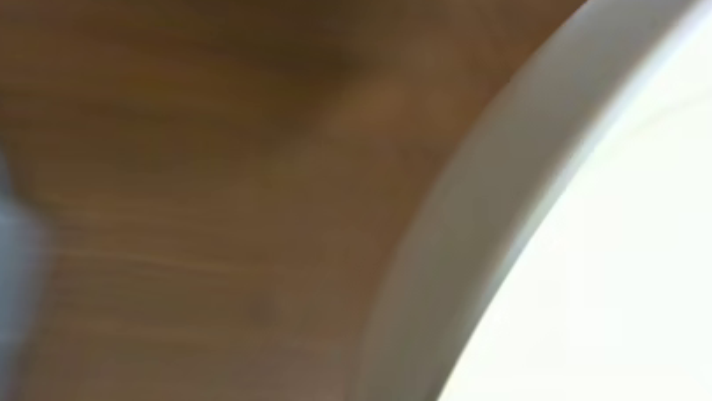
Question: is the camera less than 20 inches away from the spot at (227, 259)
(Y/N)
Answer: Y.

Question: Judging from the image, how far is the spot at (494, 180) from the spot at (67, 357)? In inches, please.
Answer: They're about 11.9 inches apart.

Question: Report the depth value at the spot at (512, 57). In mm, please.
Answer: I'd say 380 millimeters.

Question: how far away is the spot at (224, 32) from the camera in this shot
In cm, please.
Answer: 34.0 centimeters or so.

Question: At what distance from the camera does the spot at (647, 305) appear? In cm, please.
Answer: Roughly 12.3 centimeters.

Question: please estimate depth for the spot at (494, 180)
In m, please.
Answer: The spot at (494, 180) sits about 0.072 meters away.

